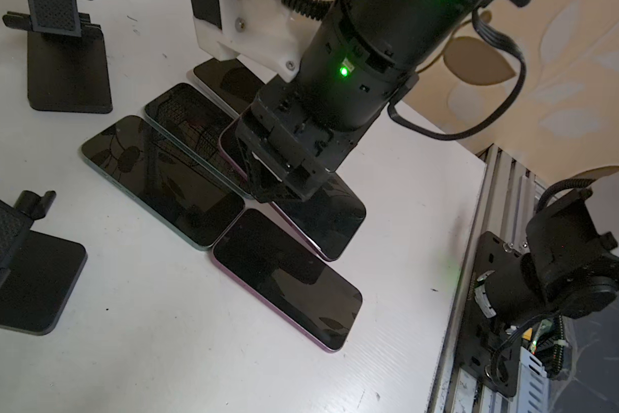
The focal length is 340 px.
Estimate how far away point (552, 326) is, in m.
0.42
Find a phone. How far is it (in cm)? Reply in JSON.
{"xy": [256, 251], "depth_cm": 32.3}
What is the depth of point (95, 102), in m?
0.34
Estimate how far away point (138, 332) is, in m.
0.26
